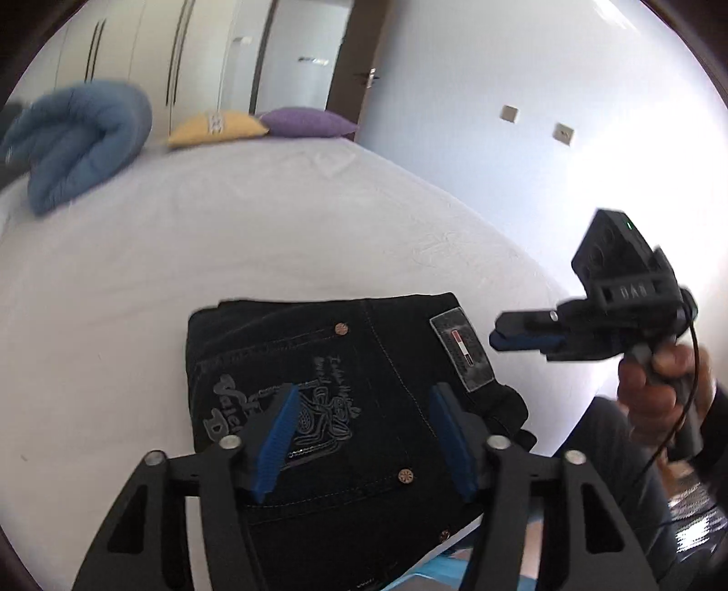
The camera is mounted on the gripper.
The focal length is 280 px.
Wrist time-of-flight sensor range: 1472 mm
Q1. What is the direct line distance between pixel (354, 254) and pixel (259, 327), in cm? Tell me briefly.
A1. Roughly 22 cm.

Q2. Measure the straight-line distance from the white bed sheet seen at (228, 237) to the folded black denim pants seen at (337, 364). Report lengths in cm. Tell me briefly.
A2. The distance is about 30 cm.

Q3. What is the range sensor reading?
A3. 1472 mm

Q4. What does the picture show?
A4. A robotic gripper is positioned in front of dark denim clothing on a white-covered bed, with cushions at the far end and a person's hand holding another gripper-like device at the right.

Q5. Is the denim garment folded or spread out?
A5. The denim garment is folded.

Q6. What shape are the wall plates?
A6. Roughly square

